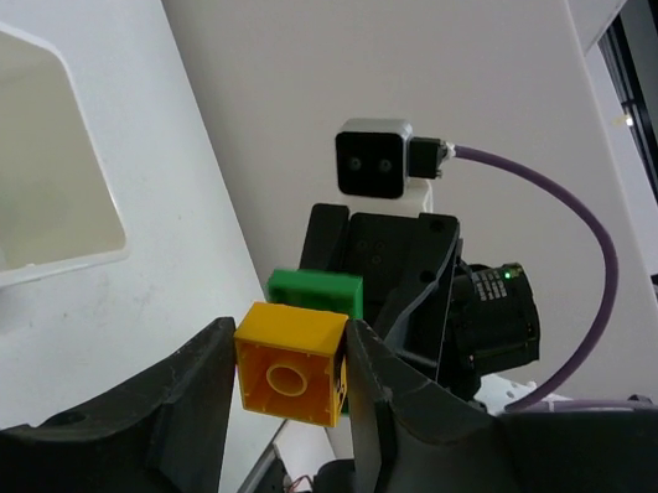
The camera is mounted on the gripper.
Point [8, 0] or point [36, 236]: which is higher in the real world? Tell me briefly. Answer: Point [36, 236] is higher.
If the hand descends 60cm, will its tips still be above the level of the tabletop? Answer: no
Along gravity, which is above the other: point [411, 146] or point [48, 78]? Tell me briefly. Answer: Point [411, 146] is higher.
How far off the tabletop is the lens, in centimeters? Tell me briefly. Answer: It's 28.0cm up.
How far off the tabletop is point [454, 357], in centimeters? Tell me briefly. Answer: It's 26.4cm up.
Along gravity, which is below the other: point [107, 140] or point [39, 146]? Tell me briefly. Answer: Point [107, 140] is lower.
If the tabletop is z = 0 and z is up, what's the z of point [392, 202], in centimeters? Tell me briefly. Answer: Its height is 25.9cm.
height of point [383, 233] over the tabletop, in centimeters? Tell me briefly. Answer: It's 25.1cm up.
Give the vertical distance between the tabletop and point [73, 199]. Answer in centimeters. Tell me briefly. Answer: Its height is 6.8cm.
